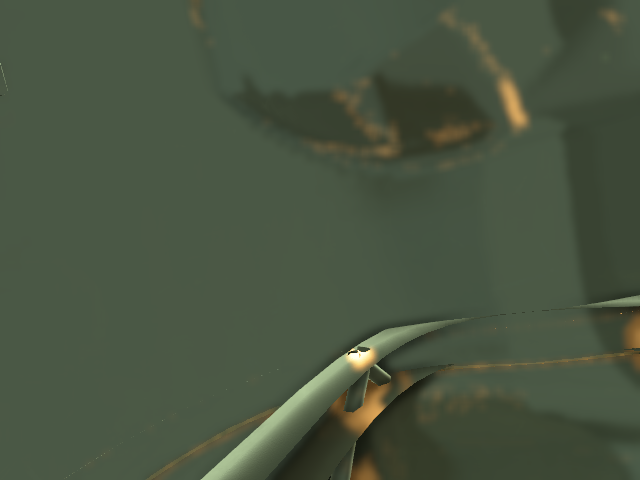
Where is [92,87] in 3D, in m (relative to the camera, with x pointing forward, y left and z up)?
(0.189, 0.121, 0.081)

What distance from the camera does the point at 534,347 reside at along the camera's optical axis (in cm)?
18.9

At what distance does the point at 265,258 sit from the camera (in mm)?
217

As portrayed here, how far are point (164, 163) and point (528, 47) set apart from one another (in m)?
0.194

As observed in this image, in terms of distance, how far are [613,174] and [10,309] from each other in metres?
0.294

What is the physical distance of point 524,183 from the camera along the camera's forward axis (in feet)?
0.640

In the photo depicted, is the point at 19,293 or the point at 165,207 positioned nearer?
the point at 19,293

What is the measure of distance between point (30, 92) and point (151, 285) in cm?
10.9

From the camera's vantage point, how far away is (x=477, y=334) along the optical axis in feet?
0.659

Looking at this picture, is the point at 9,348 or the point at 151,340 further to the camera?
the point at 151,340

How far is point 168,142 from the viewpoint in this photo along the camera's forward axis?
0.676 ft

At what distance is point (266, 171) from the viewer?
0.726 ft

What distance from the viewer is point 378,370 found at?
19.2cm

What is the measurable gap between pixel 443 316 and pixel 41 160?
0.738 ft

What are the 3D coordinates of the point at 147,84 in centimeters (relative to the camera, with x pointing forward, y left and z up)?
(20.3, 9.9, 8.9)

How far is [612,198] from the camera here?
0.187 meters

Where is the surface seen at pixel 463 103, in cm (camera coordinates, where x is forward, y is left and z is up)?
(18.1, -7.3, 7.0)

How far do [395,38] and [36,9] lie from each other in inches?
7.00

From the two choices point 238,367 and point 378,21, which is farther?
point 238,367

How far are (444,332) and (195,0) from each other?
0.809 feet

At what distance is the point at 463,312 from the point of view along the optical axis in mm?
205
